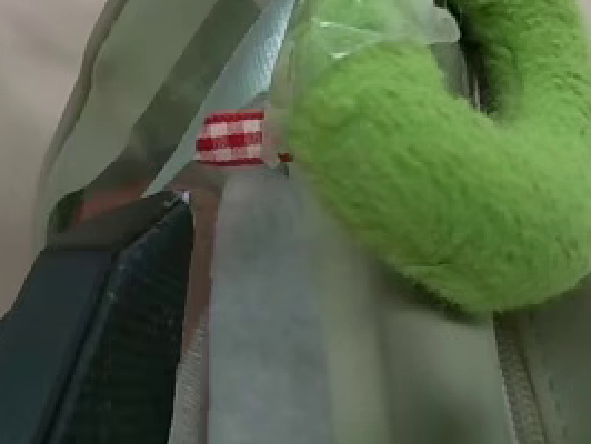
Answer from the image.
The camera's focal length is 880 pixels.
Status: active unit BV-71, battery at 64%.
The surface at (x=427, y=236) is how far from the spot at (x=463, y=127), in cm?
About 1.3 centimetres.
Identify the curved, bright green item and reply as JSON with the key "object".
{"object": "fuzzy plush ring"}
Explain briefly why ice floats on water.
Ice floats because it is less dense than liquid water.
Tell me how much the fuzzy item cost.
I can't tell its price from the photo.
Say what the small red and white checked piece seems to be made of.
It seems to be made of woven fabric, like a ribbon.
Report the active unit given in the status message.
BV-71
